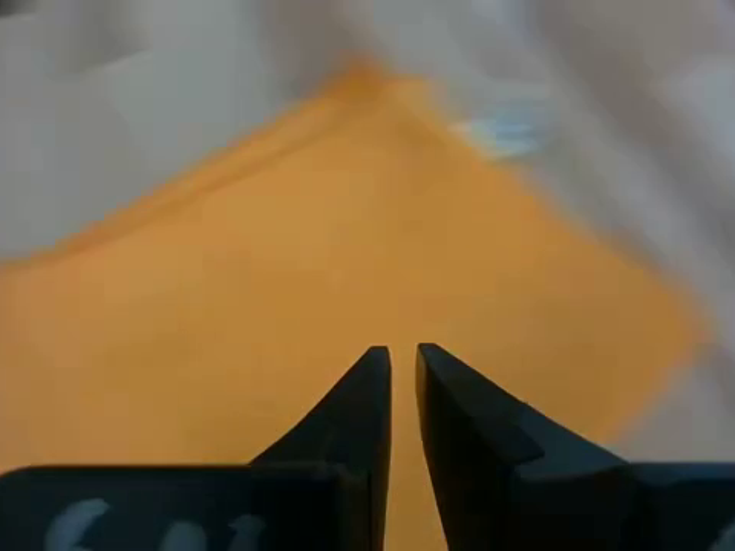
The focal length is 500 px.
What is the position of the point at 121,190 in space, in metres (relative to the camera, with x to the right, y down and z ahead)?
(-0.091, -0.032, 0.181)

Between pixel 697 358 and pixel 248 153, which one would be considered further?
pixel 248 153

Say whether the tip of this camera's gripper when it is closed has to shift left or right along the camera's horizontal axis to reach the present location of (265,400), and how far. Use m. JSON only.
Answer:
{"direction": "left", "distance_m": 0.037}

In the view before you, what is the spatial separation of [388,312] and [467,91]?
0.095 m

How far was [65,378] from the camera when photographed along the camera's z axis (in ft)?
0.496

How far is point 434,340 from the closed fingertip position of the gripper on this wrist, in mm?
43

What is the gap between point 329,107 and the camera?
192mm

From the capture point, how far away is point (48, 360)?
0.506 feet

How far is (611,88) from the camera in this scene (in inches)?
7.36

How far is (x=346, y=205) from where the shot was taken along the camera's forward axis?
0.172 metres

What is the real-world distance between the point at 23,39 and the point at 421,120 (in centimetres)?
18.7

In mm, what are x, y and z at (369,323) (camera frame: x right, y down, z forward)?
(1, 15, 154)

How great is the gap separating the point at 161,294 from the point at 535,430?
0.133m

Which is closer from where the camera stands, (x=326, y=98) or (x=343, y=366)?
(x=343, y=366)

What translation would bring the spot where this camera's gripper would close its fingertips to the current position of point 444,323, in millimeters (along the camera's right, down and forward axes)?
(17, -6, 43)

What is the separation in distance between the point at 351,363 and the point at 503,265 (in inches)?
2.26

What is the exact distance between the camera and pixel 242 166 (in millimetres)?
182

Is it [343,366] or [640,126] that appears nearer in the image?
[343,366]

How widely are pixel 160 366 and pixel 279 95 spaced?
0.113 meters

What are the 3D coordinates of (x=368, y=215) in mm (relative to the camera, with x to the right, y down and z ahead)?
(0, -21, 170)

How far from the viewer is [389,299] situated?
15.7 centimetres

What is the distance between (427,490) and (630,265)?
9.3cm

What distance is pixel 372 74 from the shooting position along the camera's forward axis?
198 millimetres

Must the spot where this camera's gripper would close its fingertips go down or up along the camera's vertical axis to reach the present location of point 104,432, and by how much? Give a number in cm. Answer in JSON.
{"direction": "down", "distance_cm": 2.6}

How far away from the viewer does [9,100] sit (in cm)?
20.6
